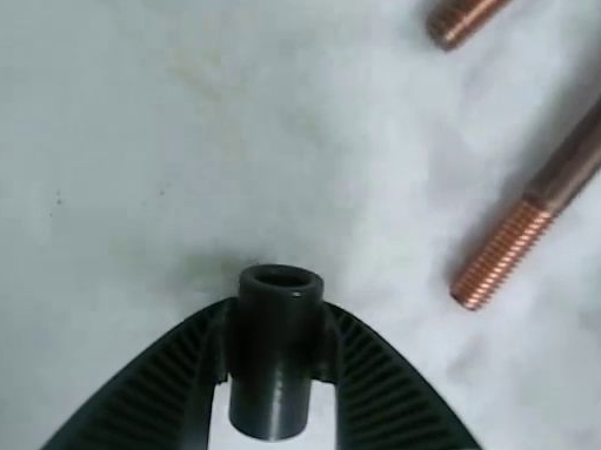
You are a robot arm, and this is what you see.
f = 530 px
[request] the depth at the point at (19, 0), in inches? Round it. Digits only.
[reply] 4
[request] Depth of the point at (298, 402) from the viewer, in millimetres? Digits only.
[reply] 117
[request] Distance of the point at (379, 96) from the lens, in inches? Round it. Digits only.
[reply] 4
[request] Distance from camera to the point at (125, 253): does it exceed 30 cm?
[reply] No
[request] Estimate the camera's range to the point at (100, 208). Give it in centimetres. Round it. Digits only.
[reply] 12
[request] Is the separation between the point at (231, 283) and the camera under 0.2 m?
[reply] Yes
